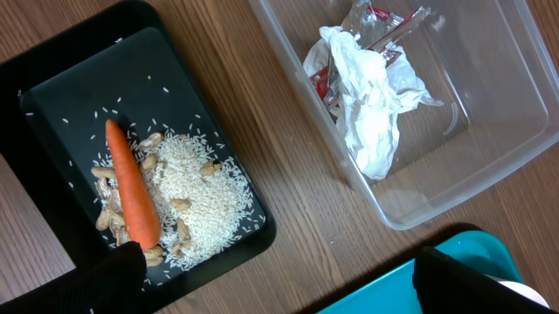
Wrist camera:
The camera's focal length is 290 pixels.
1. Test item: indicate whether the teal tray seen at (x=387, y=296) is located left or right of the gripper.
right
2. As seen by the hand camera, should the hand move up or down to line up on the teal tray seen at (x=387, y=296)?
down
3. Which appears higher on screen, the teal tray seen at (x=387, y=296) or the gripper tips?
the gripper tips
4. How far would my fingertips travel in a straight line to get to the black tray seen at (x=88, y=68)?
approximately 0.307m
